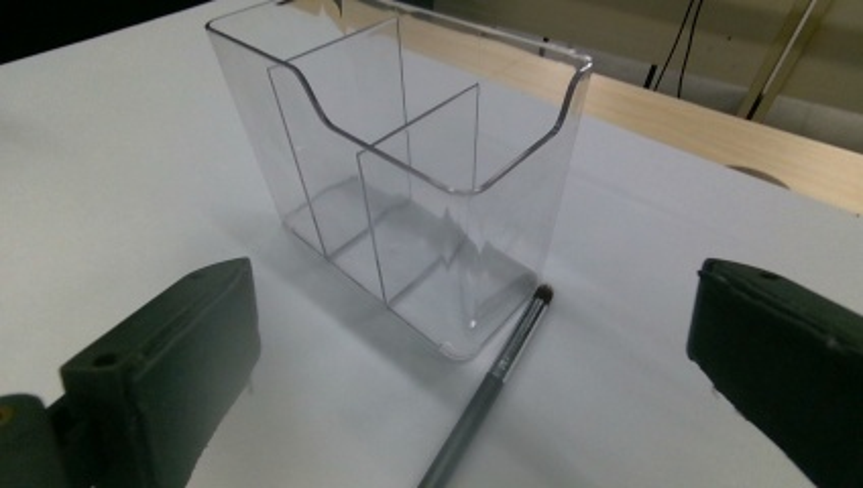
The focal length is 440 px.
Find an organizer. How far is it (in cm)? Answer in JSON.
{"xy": [412, 139], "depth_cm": 16.1}
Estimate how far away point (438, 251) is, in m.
0.13
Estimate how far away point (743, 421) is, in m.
0.15
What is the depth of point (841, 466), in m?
0.06
